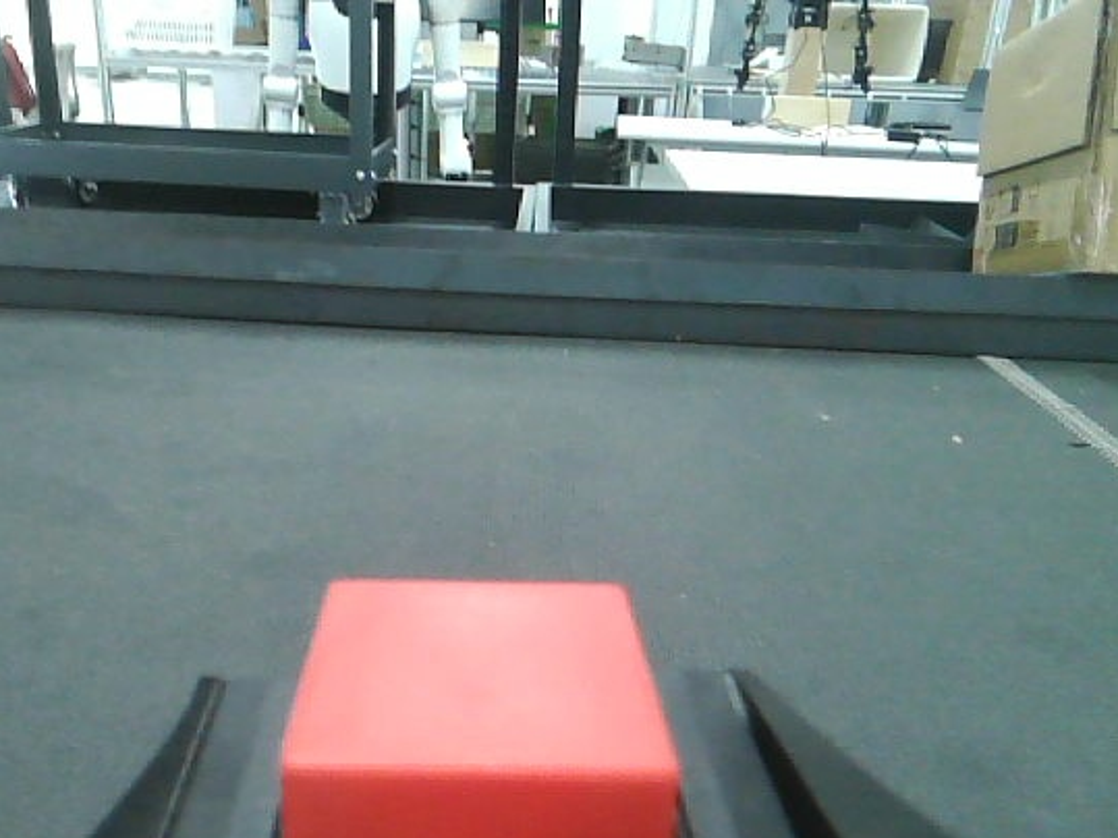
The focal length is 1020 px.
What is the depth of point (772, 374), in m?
0.895
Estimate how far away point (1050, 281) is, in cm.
92.1
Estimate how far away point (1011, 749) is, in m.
0.453
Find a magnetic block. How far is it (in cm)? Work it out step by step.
Pixel: (484, 766)
Edges: (283, 788), (679, 788)
Size in pixels = 679 - 283 = 396 px
Physical size: about 3.3 cm
Distance = focal length * physical size / size in pixels = 1020 * 3.3 / 396 = 8.5 cm
